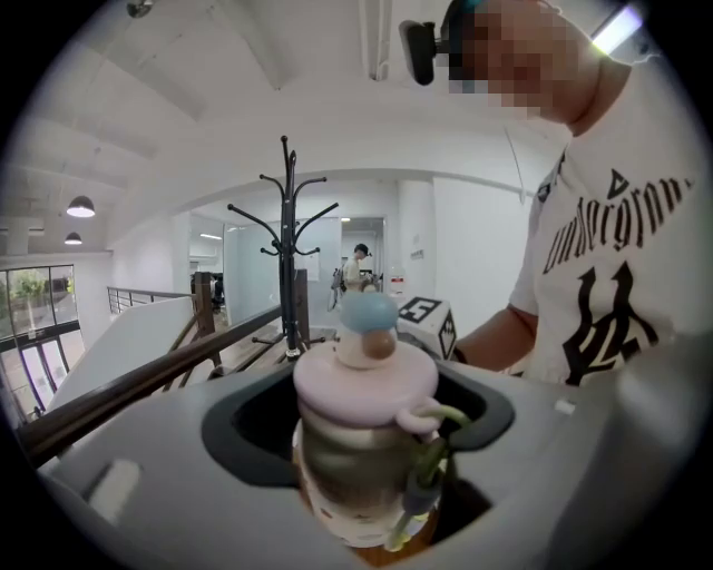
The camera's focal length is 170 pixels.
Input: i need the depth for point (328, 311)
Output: 137.2 inches
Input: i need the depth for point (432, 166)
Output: 49.5 inches
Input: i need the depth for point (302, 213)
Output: 127.6 inches
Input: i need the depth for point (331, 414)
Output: 2.5 inches
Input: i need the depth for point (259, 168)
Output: 53.0 inches
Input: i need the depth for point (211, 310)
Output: 68.7 inches
